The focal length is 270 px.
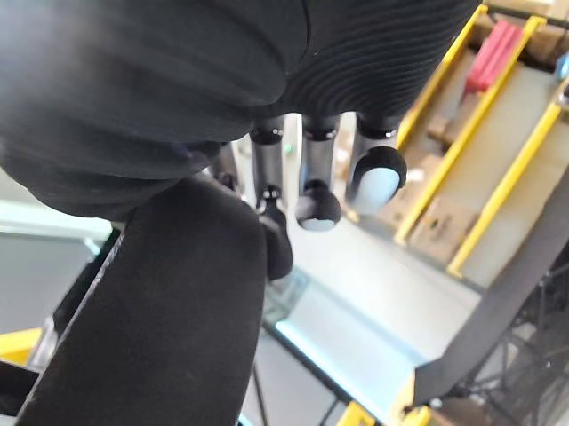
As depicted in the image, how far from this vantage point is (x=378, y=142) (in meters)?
0.113

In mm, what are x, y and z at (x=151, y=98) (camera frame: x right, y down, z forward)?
(-22, -21, 46)

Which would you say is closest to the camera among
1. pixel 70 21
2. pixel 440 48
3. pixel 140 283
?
pixel 70 21

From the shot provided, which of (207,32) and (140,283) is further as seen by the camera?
(140,283)

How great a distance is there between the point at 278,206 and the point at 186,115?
0.279 ft

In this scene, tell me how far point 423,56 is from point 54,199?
0.319ft

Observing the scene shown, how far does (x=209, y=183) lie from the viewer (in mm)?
131

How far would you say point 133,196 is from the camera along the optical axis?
67 millimetres

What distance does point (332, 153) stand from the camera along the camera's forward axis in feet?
0.418

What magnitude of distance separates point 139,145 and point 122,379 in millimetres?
77

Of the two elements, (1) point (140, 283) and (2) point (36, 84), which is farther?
(1) point (140, 283)

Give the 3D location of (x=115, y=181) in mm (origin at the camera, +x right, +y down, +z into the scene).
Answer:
(-37, -9, 61)

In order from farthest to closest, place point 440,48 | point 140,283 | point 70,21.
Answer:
point 140,283
point 440,48
point 70,21

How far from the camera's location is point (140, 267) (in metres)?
0.101

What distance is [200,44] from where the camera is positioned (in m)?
0.042

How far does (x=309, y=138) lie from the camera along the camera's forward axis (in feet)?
0.394

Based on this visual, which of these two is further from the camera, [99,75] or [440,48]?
[440,48]

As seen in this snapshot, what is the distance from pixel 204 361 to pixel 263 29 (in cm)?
10.7

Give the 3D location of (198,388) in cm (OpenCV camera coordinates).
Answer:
(-2.9, 6.1, 9.9)

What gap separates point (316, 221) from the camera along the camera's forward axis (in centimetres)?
13.2

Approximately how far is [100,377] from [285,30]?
0.352ft

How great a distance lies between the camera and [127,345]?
9.1 cm
